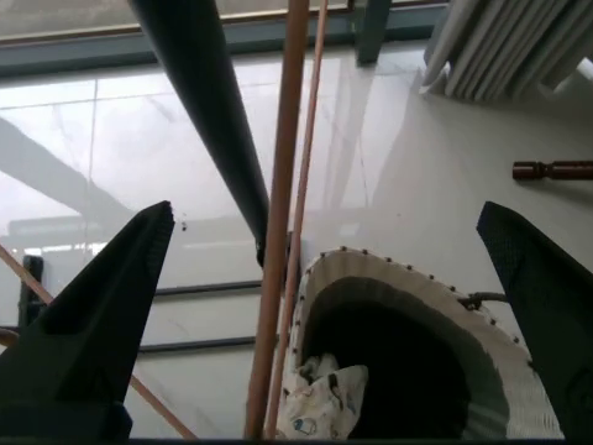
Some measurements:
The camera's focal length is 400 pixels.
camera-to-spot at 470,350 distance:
792 millimeters
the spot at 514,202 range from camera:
1128 millimeters
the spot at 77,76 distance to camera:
1254 millimeters
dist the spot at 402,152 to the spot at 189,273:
696 millimeters
